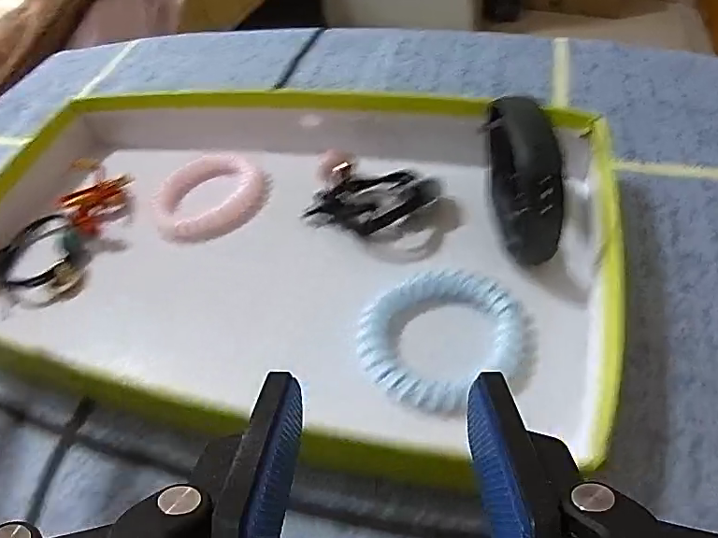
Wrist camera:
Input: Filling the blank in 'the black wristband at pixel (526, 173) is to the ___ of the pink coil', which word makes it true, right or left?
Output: right
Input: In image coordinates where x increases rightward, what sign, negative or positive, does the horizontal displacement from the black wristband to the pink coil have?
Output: negative
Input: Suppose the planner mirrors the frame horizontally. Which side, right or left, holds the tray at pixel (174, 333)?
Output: right
